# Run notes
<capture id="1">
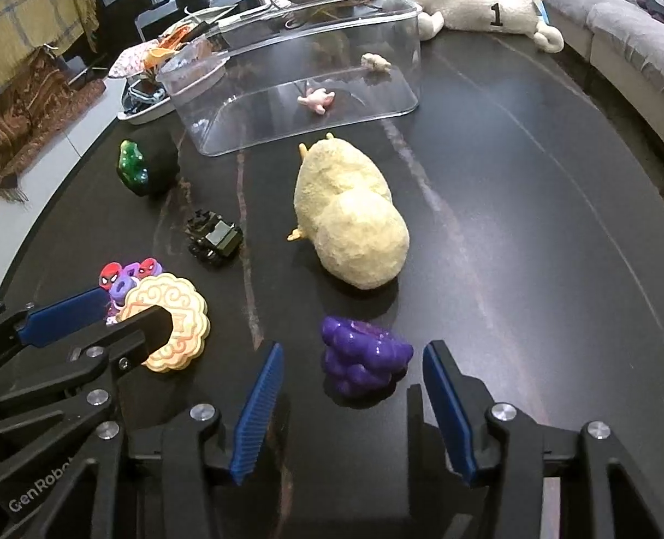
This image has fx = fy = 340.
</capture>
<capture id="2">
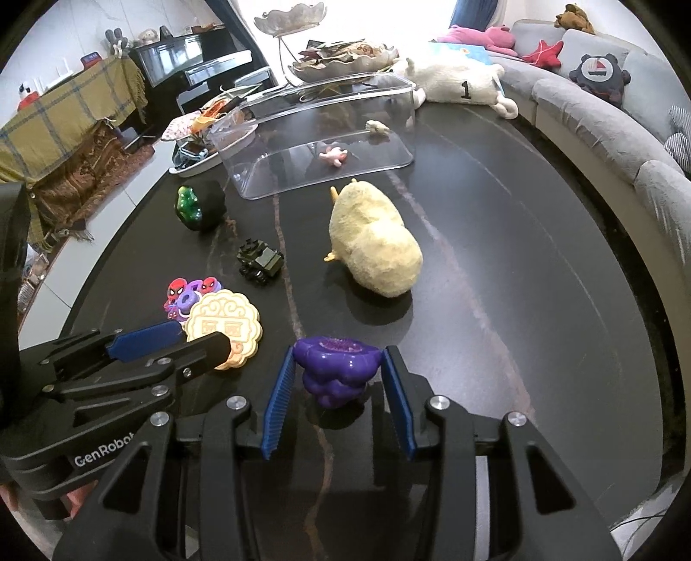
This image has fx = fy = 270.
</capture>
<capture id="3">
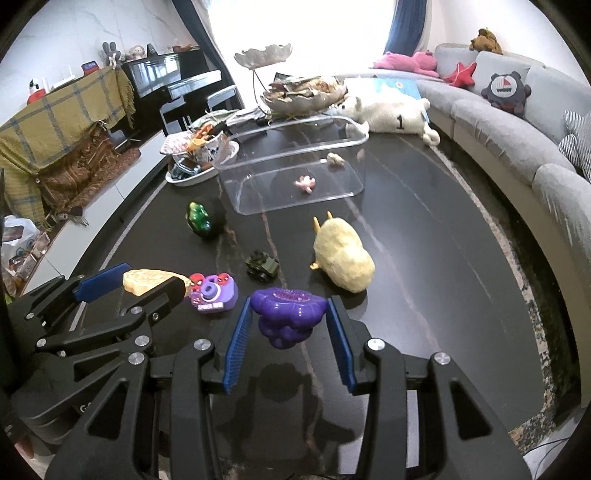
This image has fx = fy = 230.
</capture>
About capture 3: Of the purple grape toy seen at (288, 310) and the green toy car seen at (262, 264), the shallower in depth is the purple grape toy.
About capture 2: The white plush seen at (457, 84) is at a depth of 0.376 m.
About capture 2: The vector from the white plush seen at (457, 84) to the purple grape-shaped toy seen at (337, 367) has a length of 0.555 m.
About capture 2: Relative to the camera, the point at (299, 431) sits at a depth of 0.137 m.
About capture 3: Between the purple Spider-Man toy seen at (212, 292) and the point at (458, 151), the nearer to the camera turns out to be the purple Spider-Man toy seen at (212, 292).
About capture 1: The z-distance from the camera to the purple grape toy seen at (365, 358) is 0.126 m.
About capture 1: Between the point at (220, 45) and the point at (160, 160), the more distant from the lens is the point at (220, 45).
